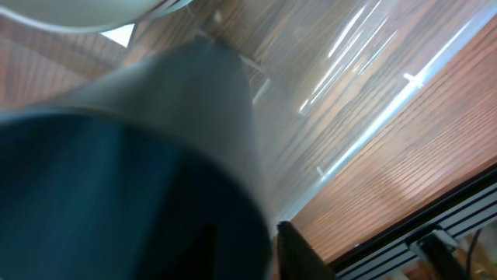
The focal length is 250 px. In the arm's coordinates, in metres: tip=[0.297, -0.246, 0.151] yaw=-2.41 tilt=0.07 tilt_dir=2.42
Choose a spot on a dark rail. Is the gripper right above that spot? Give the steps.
Dark rail: at (435, 225)
Where the gripper would land: (247, 91)
Offset right in the image ≈ 0.229 m
Offset up in the image ≈ -0.165 m
Image right, in the arm's axes = (cos(yaw), sin(yaw)) = (cos(-2.41), sin(-2.41)) = (-0.744, -0.668)
Image up, in the arm's axes = (-sin(yaw), cos(yaw)) = (0.668, -0.744)
Move = offset right × image right + offset up × image up = 0.229 × (-0.744, -0.668) + (-0.165) × (0.668, -0.744) = (-0.281, -0.030) m
New position = tip + move = (0.297, -0.246) + (-0.281, -0.030) = (0.016, -0.276) m
Distance to move = √((-0.281)² + (-0.030)²) = 0.283 m
Lined up (within 0.02 m)? 0.283 ≥ 0.02, so no
